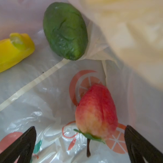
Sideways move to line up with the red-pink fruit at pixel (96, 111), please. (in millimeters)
Maybe 23 millimeters right.
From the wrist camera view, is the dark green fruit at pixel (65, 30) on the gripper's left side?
Yes.
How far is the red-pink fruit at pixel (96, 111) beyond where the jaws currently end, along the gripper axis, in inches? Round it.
Around 1 inch forward.
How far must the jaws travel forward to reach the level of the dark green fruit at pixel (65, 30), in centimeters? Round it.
About 6 centimeters, forward only.
